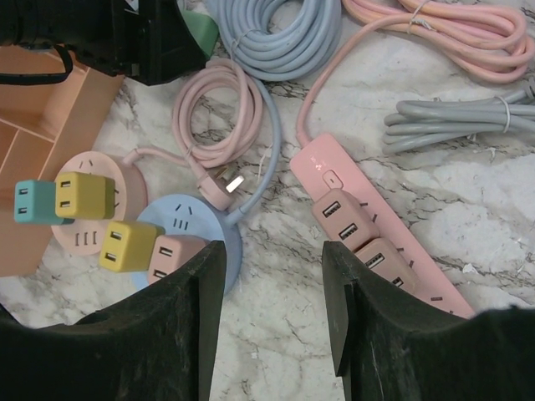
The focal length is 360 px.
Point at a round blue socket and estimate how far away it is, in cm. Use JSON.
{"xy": [186, 216], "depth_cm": 32.5}
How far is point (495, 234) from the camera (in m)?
0.27
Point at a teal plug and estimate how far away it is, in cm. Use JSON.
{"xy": [34, 198], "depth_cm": 32.9}
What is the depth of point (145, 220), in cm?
33.9
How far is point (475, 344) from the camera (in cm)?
3.8
